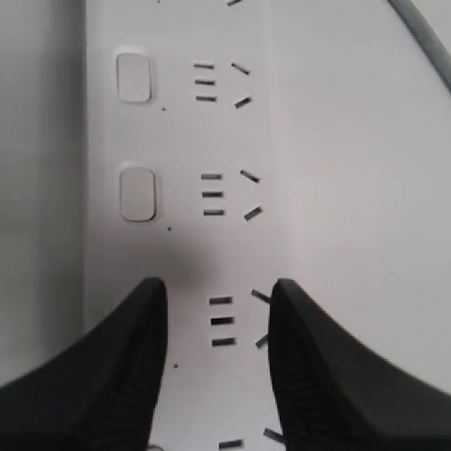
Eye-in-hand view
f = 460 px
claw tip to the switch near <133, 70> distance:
95 mm
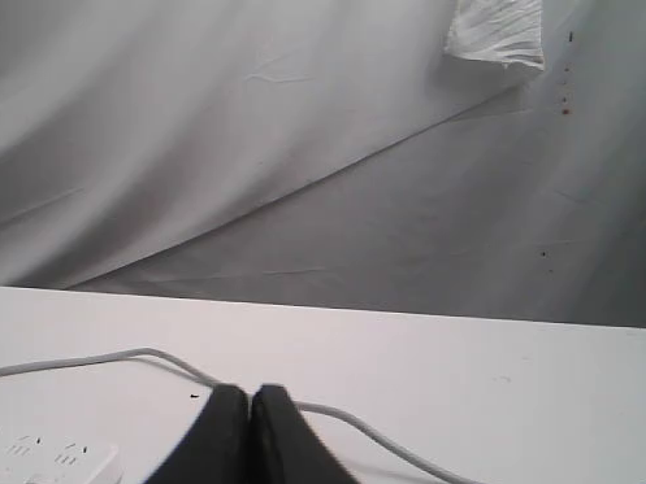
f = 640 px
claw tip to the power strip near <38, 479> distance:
355 mm
